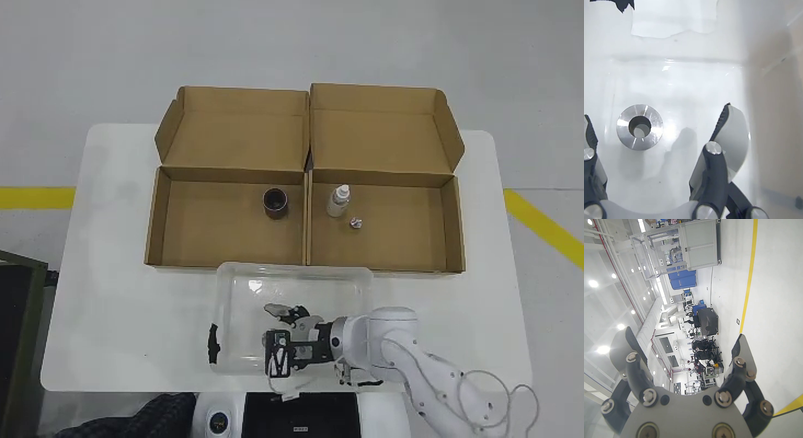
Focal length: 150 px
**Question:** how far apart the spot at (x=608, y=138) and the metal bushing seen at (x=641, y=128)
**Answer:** 0.061 meters

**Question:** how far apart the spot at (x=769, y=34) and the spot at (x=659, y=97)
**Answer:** 0.129 meters

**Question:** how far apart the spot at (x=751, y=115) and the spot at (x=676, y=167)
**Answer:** 0.107 meters

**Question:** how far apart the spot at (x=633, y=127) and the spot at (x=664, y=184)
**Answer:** 0.079 meters

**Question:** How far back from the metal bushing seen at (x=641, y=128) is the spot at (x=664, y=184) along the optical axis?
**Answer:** 0.038 meters

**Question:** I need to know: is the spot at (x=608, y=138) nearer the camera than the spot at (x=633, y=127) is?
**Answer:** nope

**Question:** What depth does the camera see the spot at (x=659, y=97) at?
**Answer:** 0.179 meters

